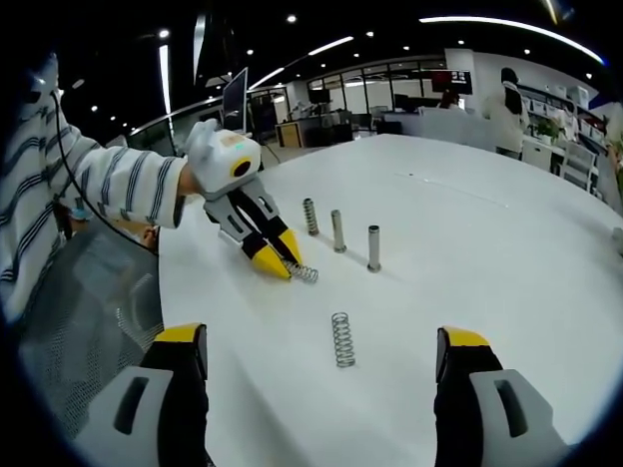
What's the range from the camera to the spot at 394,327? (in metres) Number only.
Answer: 0.17
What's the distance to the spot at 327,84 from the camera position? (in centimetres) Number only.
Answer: 507
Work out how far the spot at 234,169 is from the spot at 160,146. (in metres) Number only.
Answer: 6.67
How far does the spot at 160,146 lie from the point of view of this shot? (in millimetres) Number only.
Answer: 4621
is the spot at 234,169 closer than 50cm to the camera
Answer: Yes.
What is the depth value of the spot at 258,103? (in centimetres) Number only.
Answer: 506
